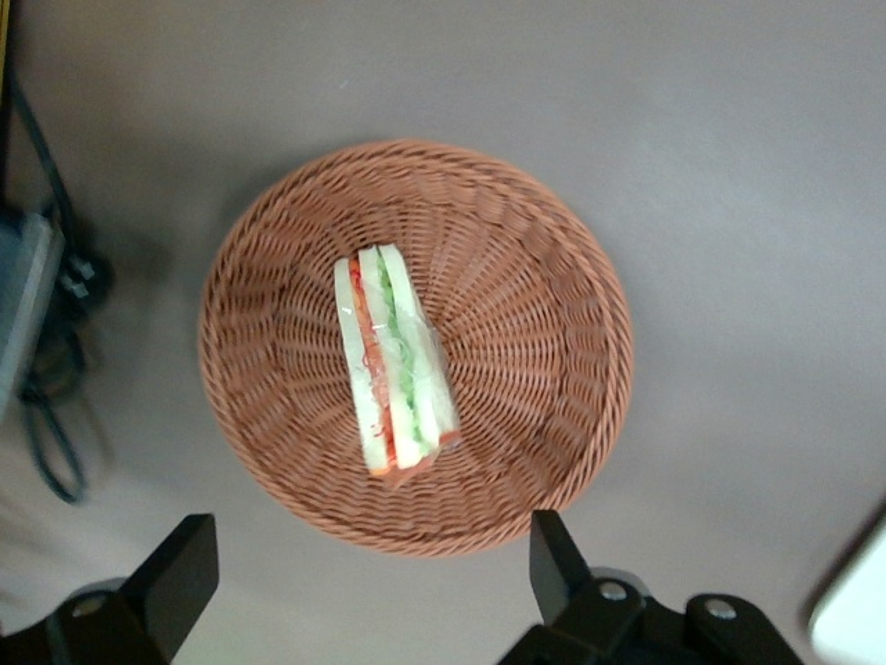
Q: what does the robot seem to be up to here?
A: it looks like it's either about to pick a sandwich out of a basket or has just put it there.
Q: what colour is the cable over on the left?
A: black or very dark
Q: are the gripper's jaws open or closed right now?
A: they're open, with a wide gap between them.
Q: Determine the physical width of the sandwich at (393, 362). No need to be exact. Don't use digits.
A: two inches
